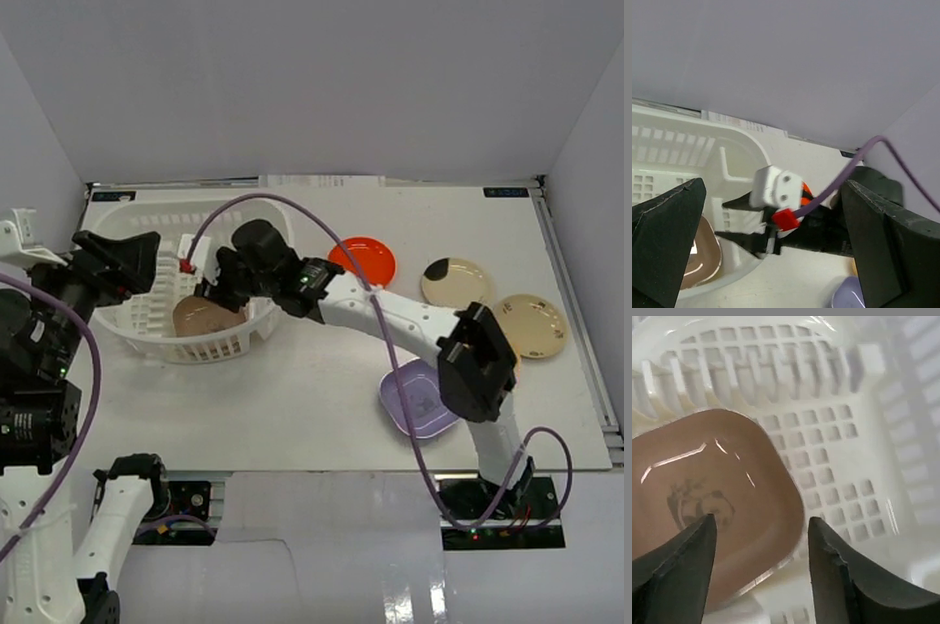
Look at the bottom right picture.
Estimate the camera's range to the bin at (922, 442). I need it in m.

0.340 meters.

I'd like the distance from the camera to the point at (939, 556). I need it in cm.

28.2 centimeters.

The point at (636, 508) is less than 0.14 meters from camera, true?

No.

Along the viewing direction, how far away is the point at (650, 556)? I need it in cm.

9.5 centimeters.

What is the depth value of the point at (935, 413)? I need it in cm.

32.2 centimeters.

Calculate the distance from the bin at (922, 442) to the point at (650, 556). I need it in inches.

11.8 inches.

